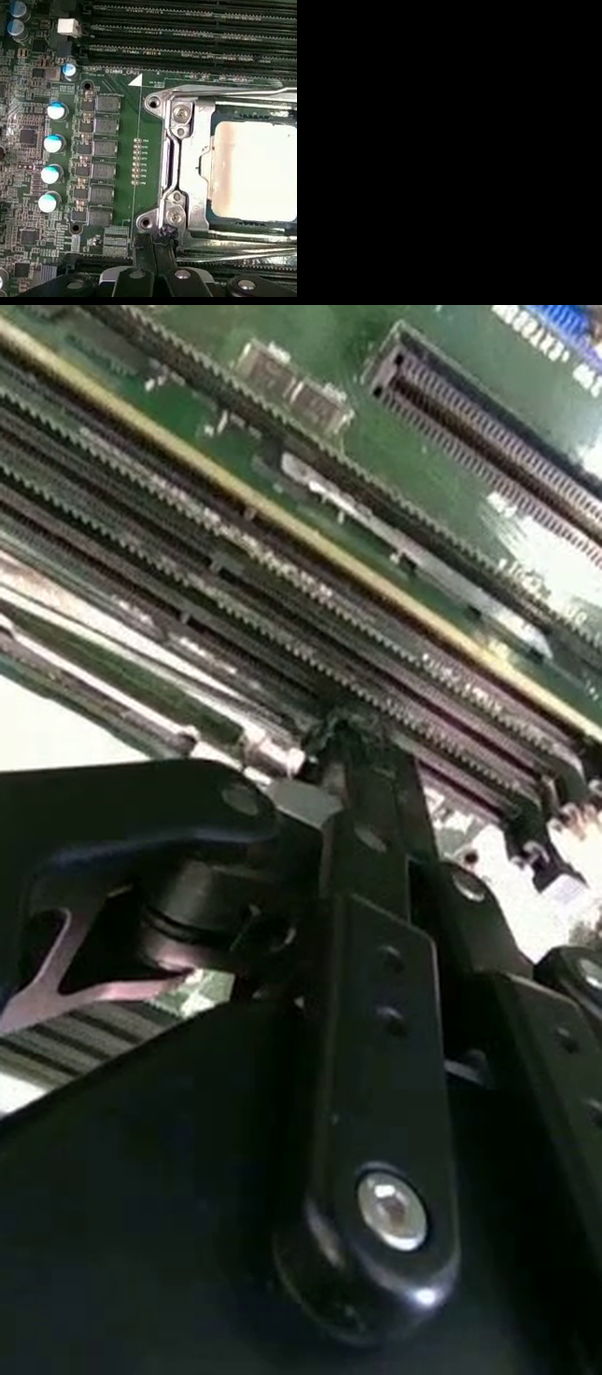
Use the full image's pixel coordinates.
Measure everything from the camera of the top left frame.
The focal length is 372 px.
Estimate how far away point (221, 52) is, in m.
0.179
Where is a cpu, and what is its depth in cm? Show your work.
Pixel: (254, 170)
Edge pixels: (249, 221), (252, 122)
Size in the image = √((252 − 249)² + (221 − 122)²) = 99 px
Actual size ≈ 4.4 cm
Distance = focal length × actual size / size in the image = 372 × 4.4 / 99 = 16.5 cm
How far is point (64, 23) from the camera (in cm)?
16.4
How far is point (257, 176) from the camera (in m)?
0.166
